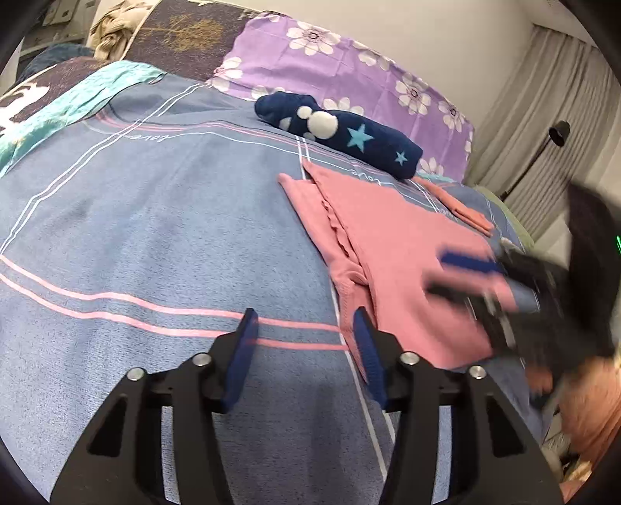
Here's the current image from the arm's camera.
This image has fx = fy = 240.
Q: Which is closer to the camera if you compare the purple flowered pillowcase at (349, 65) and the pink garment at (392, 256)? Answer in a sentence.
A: It's the pink garment.
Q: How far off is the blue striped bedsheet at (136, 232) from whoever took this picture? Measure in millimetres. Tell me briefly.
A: Roughly 146 millimeters from the viewpoint.
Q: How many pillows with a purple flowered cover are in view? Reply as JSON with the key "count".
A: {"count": 1}
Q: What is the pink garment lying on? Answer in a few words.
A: On the blue striped bedsheet.
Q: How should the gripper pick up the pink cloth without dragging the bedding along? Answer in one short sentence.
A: Pinch only a fold of the pink cloth and lift it gently straight up.
